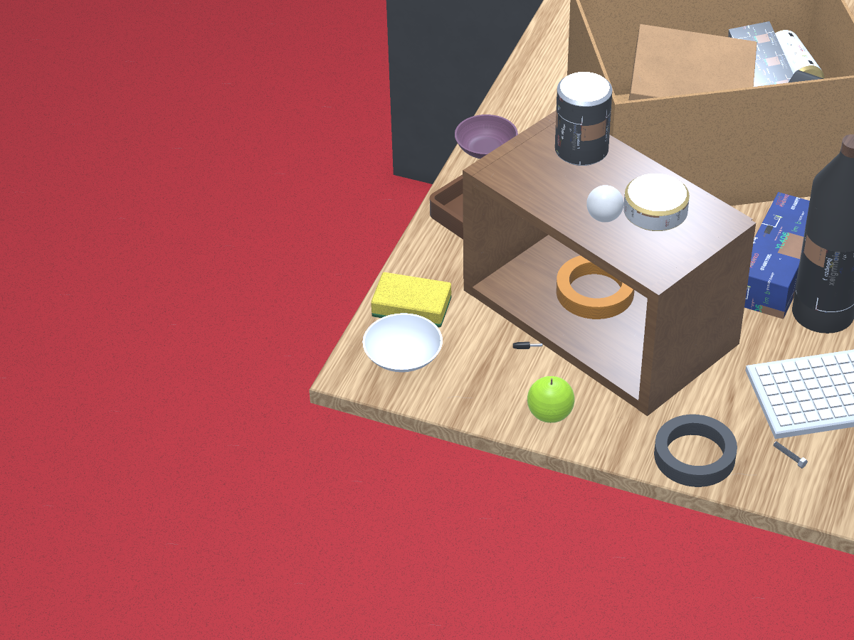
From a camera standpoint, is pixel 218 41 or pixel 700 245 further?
pixel 218 41

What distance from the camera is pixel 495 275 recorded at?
270.1 centimetres

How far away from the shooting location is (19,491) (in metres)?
3.632

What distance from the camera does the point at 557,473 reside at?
3.638 m

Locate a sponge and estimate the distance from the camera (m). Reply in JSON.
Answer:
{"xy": [411, 297], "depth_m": 2.654}

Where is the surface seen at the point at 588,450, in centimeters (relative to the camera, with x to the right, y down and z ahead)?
(21.5, 17.4, 247.9)

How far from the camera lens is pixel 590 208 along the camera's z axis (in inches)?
96.22

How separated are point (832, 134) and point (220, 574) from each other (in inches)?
56.36

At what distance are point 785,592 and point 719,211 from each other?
1176 millimetres

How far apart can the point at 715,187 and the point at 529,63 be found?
458mm

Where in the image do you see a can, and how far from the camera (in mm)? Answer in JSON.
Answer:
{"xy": [656, 202], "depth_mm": 2439}

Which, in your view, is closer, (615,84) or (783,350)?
(783,350)

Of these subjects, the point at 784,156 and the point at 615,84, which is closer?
the point at 784,156

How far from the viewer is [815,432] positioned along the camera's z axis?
2491 millimetres

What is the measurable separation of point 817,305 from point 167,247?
1907 mm

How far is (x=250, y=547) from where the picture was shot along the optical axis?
3.521m

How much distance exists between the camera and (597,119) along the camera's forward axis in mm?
2494

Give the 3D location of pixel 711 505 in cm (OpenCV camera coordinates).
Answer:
(36.9, 24.1, 241.9)

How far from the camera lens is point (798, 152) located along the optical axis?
109.23 inches
